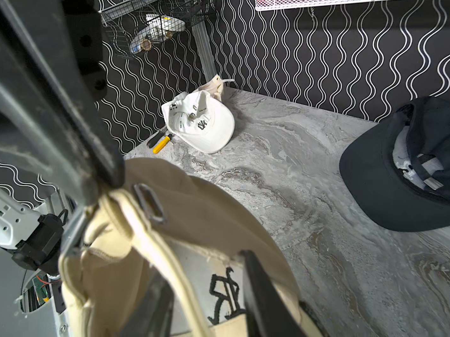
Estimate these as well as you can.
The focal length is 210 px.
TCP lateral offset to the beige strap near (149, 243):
21 millimeters left
